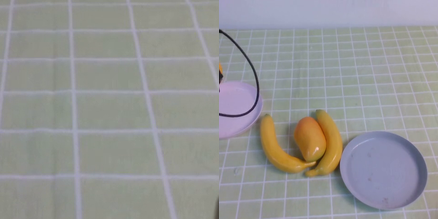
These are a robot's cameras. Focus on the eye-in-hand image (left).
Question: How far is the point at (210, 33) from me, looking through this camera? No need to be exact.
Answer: 0.45 m

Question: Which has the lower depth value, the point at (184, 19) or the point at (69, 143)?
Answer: the point at (69, 143)

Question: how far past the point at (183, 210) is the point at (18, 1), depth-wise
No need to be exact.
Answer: 0.17 m

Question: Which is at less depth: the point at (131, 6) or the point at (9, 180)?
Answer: the point at (9, 180)

